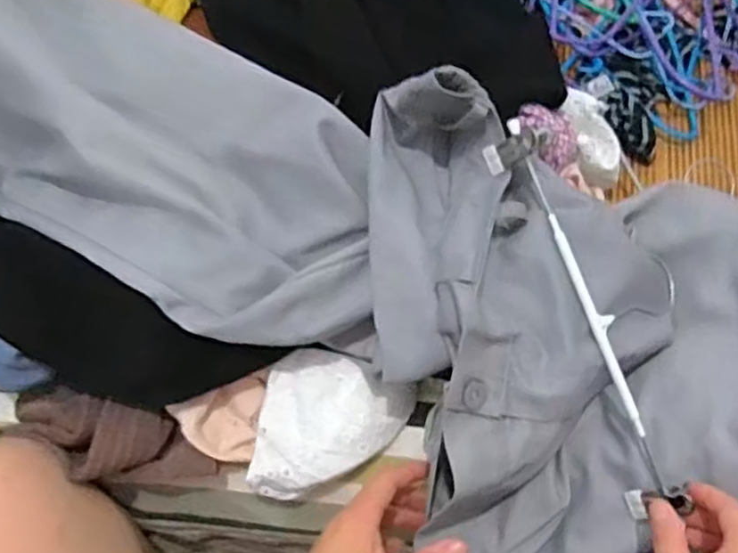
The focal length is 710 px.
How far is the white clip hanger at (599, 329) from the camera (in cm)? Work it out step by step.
Endpoints: (508, 119), (642, 515)
Actual span ≈ 30.7 cm
Span in the image = √((642 − 508)² + (515 − 119)²) = 418 px
Depth = focal length × actual span ÷ span in the image = 710 × 30.7 ÷ 418 = 52.1 cm
